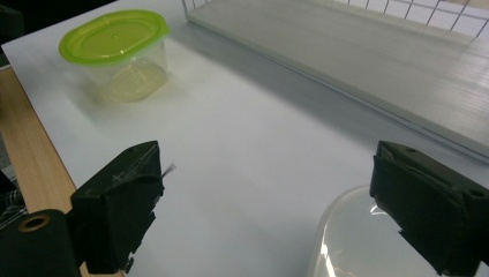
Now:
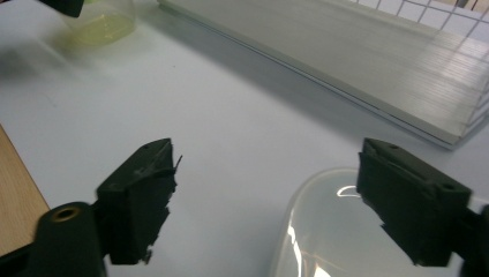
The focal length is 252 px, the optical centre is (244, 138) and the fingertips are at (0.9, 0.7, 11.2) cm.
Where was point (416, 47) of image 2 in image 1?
[449, 57]
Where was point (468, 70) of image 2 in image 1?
out of view
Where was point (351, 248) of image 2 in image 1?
[386, 267]
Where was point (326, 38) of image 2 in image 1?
[353, 50]
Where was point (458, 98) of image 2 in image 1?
out of view
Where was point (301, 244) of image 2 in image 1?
[333, 259]
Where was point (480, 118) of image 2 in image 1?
out of view
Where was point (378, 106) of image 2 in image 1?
[409, 119]
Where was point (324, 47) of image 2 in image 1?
[351, 59]
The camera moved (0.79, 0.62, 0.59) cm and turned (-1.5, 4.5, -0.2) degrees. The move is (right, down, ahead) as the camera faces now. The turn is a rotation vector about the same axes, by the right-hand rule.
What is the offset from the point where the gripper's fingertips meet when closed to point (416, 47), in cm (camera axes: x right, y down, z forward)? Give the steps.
Match in image 1: (449, 57)
Lens distortion: small
Corrected for the turn = (449, 57) rotated by (1.5, -4.5, 0.2) degrees = (420, 55)
Disparity in y = 55 - 47 = 8 px, too small to triangulate
Depth ~ 26.1 cm
Right of the camera ~ 18.1 cm
Down from the camera ~ -9.5 cm
Offset = (right, down, depth) - fingertips = (18.1, -9.5, 26.1) - (0.9, 0.7, 11.2) = (17.2, -10.2, 14.9) cm
If I closed now, would that point be between the fingertips? no
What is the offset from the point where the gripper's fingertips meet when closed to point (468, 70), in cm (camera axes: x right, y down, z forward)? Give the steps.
Match in image 1: out of view, so can't triangulate
Depth ~ 23.8 cm
Right of the camera ~ 21.5 cm
Down from the camera ~ -6.4 cm
Offset = (right, down, depth) - fingertips = (21.5, -6.4, 23.8) - (0.9, 0.7, 11.2) = (20.6, -7.1, 12.6) cm
If I closed now, would that point be between the fingertips? no
